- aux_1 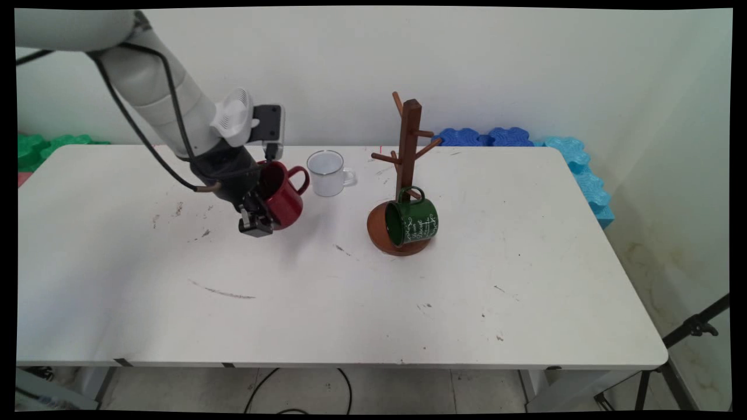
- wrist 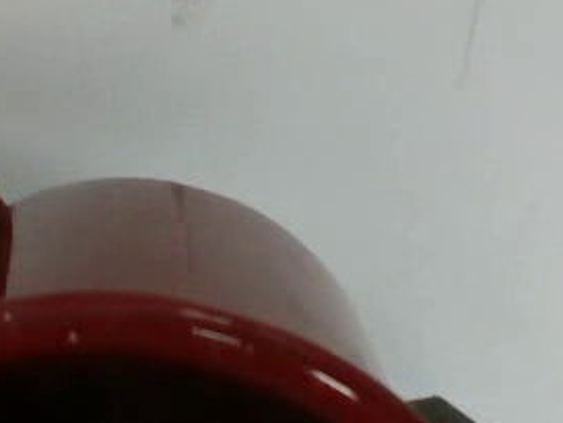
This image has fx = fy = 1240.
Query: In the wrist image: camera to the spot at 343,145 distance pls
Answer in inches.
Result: Around 13.0 in.
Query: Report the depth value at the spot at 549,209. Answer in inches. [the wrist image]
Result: Around 13.0 in.
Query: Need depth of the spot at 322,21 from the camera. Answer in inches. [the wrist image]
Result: Around 13.0 in.
